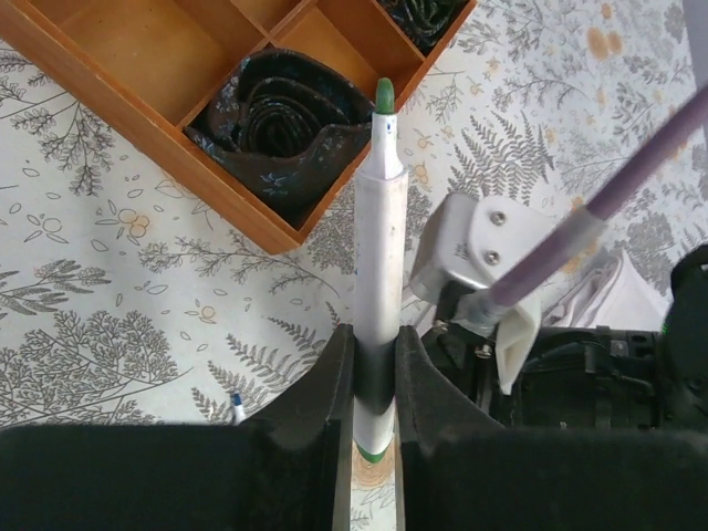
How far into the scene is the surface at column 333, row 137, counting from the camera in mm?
Approximately 276 mm.
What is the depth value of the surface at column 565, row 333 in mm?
Around 222 mm.
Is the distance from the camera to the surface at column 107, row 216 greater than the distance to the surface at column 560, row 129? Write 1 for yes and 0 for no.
0
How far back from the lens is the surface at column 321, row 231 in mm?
342 mm or so.
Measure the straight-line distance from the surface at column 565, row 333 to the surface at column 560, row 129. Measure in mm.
I get 344 mm.
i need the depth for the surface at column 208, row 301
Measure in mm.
It's about 299 mm away.
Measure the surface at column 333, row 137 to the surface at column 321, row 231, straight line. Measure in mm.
Close to 83 mm.
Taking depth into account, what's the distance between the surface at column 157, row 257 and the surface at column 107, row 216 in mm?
34 mm or so.
